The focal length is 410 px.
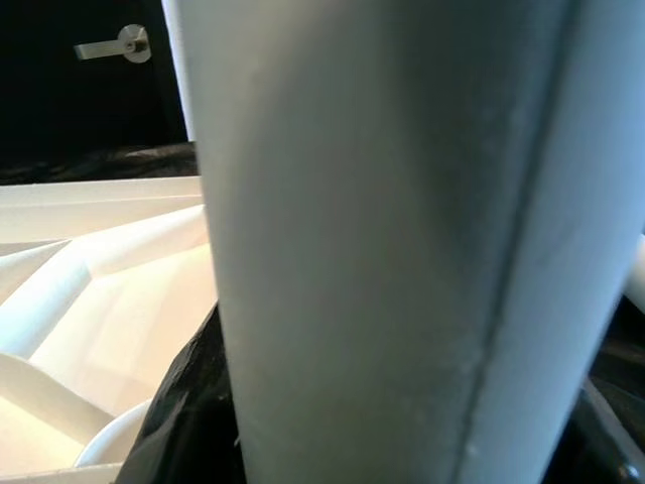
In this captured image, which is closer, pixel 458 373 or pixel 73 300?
pixel 458 373

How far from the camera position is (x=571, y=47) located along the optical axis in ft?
0.130

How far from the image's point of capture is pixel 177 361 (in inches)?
2.71

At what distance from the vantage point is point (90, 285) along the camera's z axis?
0.778 feet

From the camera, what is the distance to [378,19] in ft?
0.126

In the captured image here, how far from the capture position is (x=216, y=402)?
62 millimetres

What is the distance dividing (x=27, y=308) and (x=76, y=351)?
0.044 meters

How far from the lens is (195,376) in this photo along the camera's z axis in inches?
2.56

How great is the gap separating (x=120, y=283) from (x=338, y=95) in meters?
0.232

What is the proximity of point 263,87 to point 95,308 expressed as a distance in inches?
8.59

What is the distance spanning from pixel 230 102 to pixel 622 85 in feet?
0.137

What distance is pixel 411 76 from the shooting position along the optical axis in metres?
0.040

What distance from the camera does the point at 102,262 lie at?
0.248m

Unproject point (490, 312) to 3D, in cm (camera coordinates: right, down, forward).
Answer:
(2.1, 1.0, 5.0)

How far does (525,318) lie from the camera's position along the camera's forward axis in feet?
0.171

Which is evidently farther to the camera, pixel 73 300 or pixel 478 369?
pixel 73 300

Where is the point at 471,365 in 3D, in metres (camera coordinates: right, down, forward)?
(0.020, 0.017, 0.053)

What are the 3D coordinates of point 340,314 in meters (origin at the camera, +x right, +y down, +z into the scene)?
(0.002, 0.010, 0.051)

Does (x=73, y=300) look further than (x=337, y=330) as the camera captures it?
Yes

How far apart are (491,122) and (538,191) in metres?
0.010
